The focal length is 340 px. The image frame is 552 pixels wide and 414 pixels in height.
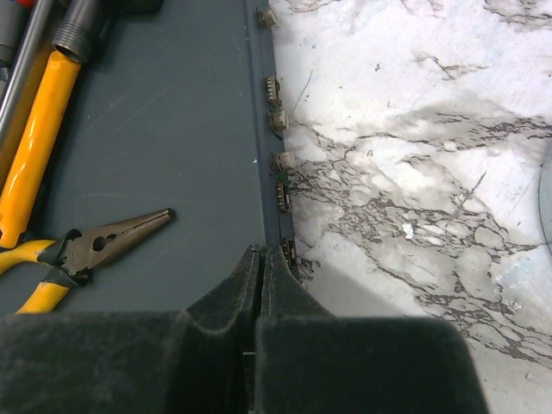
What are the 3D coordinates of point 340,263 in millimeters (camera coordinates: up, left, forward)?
(-29, -33, 180)

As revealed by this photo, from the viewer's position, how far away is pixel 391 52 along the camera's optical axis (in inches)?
7.35

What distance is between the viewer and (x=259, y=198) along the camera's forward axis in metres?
0.187

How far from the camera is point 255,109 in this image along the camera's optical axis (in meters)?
0.193

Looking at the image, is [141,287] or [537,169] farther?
[141,287]

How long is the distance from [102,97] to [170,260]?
0.424 feet

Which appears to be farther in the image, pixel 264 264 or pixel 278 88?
pixel 278 88

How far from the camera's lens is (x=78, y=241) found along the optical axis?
0.688ft

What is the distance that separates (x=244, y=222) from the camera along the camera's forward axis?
187 mm

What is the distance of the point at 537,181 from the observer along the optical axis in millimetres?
150

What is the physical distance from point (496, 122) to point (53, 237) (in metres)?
0.276

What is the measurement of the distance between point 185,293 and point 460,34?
20.3cm

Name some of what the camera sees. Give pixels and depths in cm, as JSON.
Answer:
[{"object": "pliers", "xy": [95, 246], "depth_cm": 20.7}]

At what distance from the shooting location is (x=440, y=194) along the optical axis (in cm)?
16.5

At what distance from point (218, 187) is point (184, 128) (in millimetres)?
47

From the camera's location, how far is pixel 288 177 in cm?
19.9

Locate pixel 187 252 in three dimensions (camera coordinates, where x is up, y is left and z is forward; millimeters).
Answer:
(-25, 53, 196)

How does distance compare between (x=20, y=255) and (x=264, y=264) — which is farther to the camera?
(x=20, y=255)
